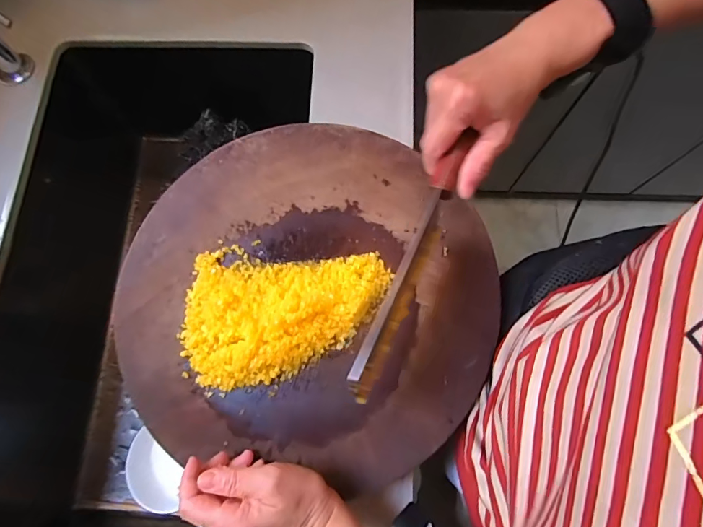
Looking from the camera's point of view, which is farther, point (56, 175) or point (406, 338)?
point (56, 175)

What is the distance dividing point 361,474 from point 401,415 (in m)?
0.061

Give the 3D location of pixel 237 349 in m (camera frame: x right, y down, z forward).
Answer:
(-0.104, 0.078, 0.383)

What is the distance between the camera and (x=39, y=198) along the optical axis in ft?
2.382

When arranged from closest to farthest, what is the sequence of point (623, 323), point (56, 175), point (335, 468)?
point (623, 323) < point (335, 468) < point (56, 175)

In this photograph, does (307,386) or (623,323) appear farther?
(307,386)

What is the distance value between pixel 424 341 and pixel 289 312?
0.129m

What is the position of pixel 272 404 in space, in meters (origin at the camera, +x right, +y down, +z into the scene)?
(-0.072, 0.128, 0.384)

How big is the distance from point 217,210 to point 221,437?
22.4cm

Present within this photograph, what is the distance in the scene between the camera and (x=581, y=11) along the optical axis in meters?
0.299

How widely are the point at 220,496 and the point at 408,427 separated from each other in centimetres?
16.3

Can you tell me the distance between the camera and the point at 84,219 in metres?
0.771

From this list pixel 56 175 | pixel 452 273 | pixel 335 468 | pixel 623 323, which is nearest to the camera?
pixel 623 323

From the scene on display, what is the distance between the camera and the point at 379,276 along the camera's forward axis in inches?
15.98

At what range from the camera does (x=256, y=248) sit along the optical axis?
42.7cm

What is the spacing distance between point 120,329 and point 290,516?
0.779 feet

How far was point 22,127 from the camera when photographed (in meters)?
0.667

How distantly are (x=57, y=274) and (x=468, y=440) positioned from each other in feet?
2.390

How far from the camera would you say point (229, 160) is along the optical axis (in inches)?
18.04

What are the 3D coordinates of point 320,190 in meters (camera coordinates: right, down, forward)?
(-0.033, -0.077, 0.442)

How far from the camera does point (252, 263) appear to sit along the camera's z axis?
422mm

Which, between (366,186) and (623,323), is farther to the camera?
(366,186)

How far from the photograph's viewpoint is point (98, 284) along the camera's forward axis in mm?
783
